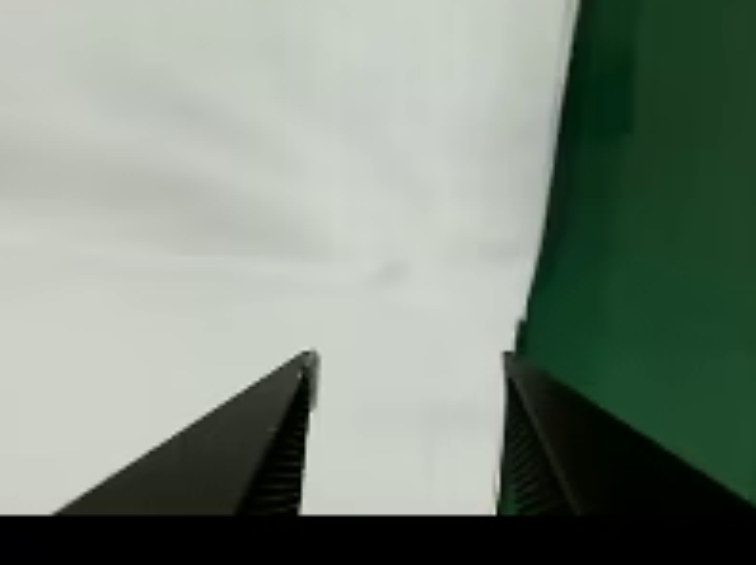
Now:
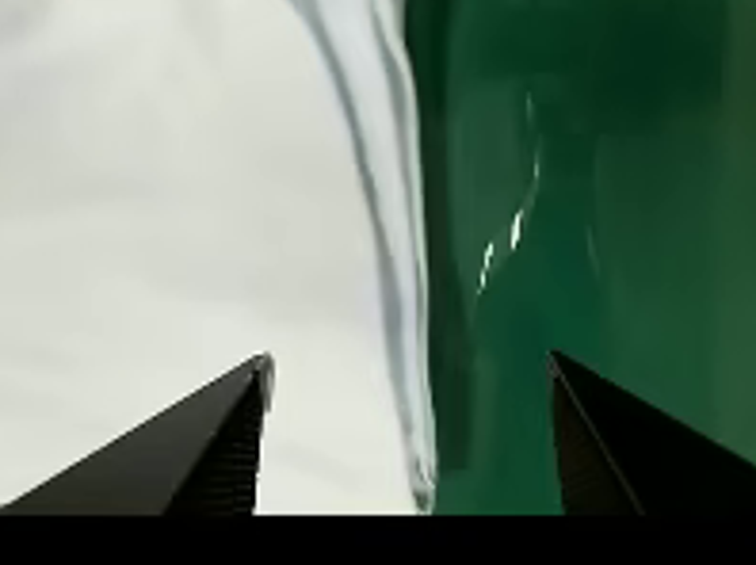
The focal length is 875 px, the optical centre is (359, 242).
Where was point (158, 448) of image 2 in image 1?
on the gripper
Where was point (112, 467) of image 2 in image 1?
on the gripper
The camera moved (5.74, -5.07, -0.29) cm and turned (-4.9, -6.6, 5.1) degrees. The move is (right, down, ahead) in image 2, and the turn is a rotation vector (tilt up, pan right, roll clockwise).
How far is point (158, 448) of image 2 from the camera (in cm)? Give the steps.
Match in image 1: it moves with the camera, so can't triangulate
Estimated depth: about 12.4 cm
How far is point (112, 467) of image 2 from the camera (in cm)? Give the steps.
Match in image 1: it moves with the camera, so can't triangulate
Estimated depth: about 11.8 cm
